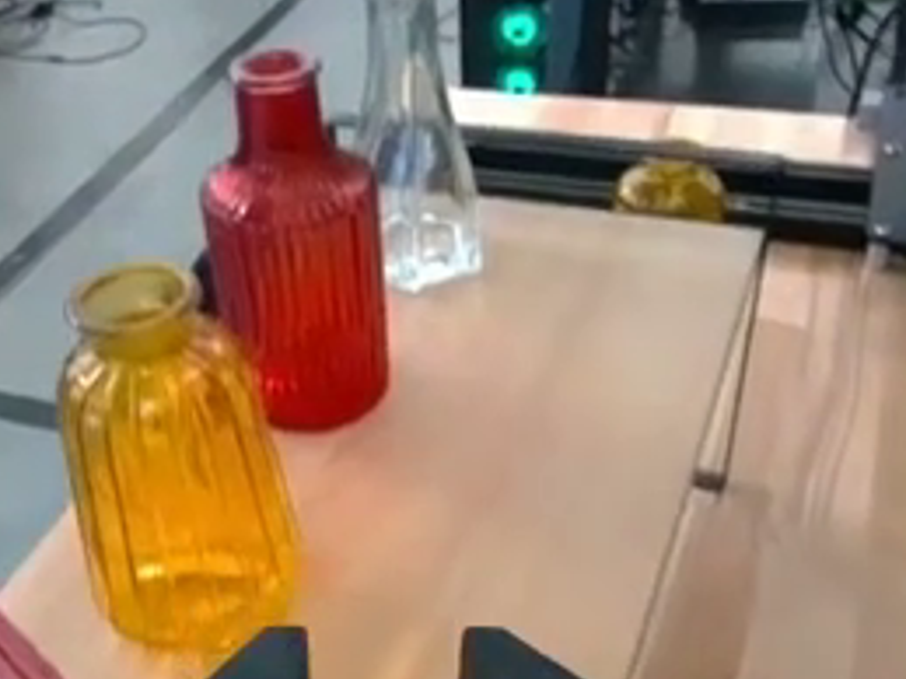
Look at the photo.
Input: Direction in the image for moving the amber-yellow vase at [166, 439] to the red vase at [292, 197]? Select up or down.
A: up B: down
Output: A
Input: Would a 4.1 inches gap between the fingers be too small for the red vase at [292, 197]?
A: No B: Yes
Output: A
